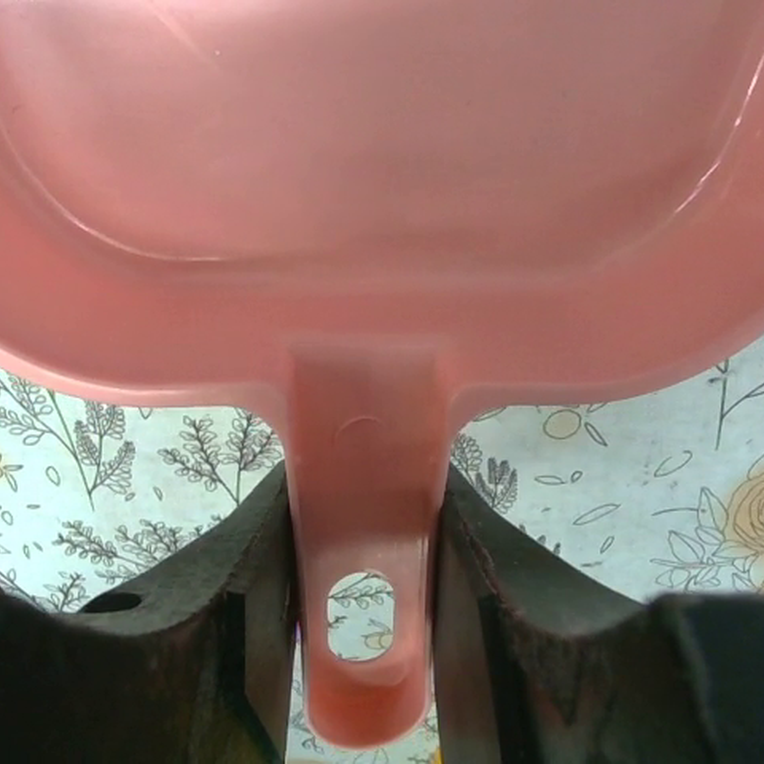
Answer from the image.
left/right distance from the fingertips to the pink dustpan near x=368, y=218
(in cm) right: 0.1
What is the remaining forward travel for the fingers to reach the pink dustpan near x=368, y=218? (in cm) 2.6
